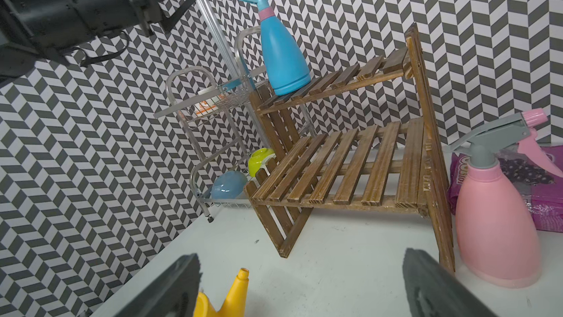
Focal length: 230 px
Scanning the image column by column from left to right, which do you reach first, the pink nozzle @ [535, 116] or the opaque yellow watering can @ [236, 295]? The opaque yellow watering can.
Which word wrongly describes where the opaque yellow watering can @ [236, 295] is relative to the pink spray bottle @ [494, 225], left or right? Right.
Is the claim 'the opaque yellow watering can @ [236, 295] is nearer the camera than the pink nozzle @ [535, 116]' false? Yes.
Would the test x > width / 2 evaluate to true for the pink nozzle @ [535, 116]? Yes.
